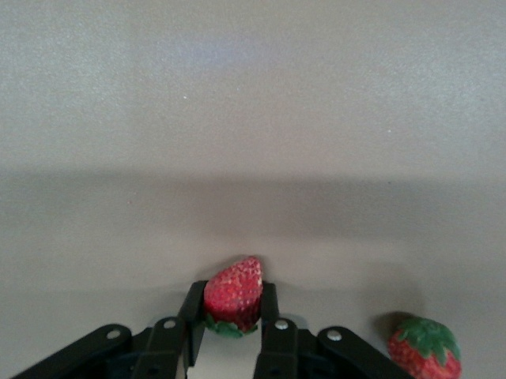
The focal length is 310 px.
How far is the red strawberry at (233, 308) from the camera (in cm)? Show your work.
Actual size: about 3.1 cm
Edges: (233, 264), (233, 335)
Size in pixels = 335 - 264 = 71 px
Depth = focal length * actual size / size in pixels = 310 * 3.1 / 71 = 13.5 cm
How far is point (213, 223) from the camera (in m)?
0.151
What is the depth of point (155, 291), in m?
0.156
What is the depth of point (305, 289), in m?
0.159
